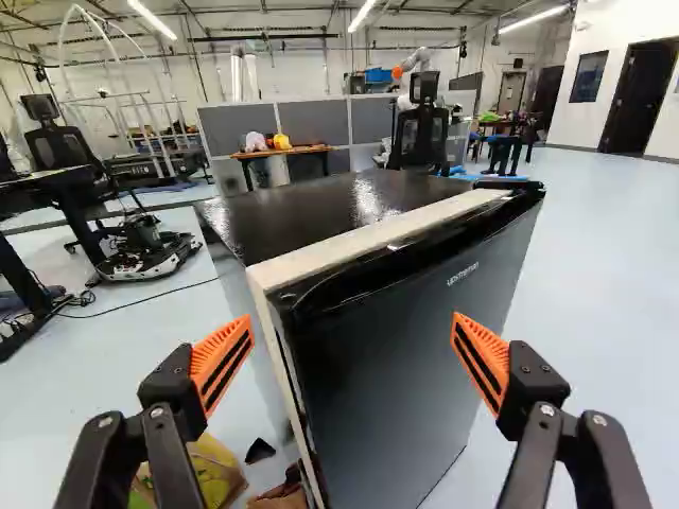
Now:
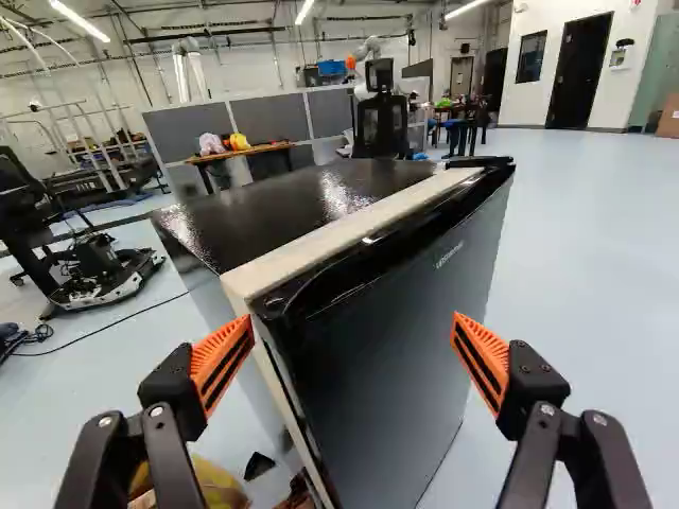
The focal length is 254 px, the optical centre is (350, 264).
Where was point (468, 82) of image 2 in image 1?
[518, 97]
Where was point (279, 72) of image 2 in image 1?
[327, 77]
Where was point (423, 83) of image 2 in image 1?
[470, 96]
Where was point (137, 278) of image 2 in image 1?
[175, 259]
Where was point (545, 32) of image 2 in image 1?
[607, 52]
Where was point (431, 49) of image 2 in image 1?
[482, 62]
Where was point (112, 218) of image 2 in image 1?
[161, 202]
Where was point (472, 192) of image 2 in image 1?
[495, 214]
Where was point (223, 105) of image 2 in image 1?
[271, 106]
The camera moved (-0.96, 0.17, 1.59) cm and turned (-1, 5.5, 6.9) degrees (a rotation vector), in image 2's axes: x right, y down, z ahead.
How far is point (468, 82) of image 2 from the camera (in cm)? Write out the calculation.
Same point in image 1: (518, 97)
Lens distortion: small
With the camera's turn undone = (518, 97) rotated by (1, -5.5, -6.9) degrees = (467, 83)
Disparity in x = 467 - 468 = -1 px, too small to triangulate
Depth ≈ 690.1 cm
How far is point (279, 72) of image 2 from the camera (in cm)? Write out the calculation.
Same point in image 1: (327, 77)
Lens distortion: small
With the camera's turn undone = (327, 77) rotated by (1, -5.5, -6.9) degrees = (278, 72)
Disparity in x = 278 - 279 = -1 px, too small to triangulate
Depth ≈ 575.5 cm
